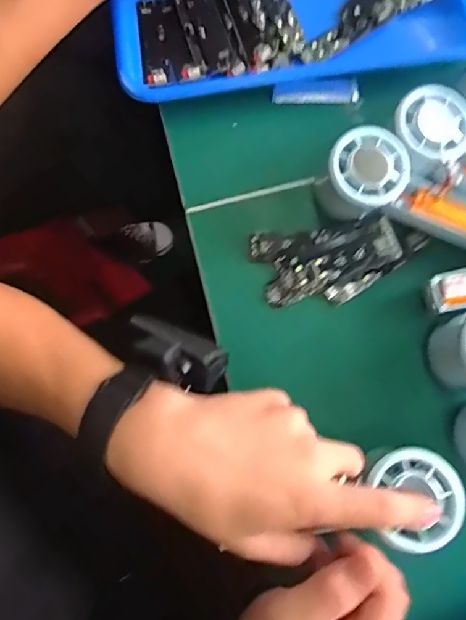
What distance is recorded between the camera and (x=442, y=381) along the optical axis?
14.34 inches

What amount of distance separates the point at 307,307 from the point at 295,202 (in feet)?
0.30

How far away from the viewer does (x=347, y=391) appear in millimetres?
396

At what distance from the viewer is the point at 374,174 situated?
0.33 m

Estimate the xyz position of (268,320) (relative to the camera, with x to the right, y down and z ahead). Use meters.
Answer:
(0.031, 0.008, 0.425)

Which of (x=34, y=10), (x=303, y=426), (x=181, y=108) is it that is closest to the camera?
(x=303, y=426)

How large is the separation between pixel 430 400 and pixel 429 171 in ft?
0.57

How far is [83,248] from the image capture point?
75.1 centimetres

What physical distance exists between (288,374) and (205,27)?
313 millimetres

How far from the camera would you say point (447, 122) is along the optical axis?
13.39 inches

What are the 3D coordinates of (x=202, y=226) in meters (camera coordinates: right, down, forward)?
(-0.026, -0.074, 0.417)

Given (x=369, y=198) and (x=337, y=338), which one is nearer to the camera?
(x=369, y=198)

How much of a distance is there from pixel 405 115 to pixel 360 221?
0.08 m

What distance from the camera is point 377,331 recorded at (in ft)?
1.30

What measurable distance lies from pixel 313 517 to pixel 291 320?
184 mm

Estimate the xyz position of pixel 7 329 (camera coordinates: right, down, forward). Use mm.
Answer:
(-154, 12, 335)

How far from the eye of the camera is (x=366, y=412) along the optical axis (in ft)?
1.26

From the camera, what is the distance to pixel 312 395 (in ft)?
1.33

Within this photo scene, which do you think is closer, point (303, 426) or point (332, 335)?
point (303, 426)

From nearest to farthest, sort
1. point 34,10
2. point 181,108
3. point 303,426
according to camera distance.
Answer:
1. point 303,426
2. point 34,10
3. point 181,108

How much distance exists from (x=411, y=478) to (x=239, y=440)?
11.7cm

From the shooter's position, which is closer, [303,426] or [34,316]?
[303,426]

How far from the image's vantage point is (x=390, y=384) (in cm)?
38.3
